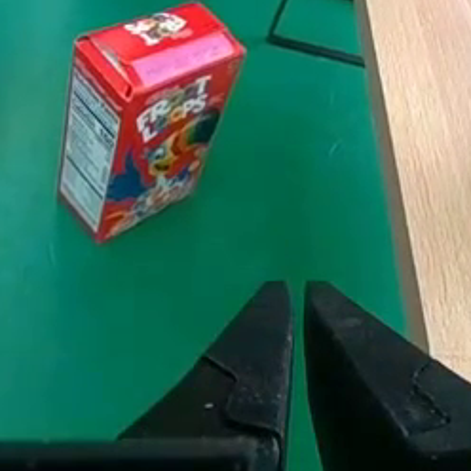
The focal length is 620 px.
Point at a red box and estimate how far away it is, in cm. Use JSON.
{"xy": [154, 63], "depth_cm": 27.2}
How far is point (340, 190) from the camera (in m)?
0.437
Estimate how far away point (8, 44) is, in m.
0.418
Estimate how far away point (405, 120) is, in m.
0.269
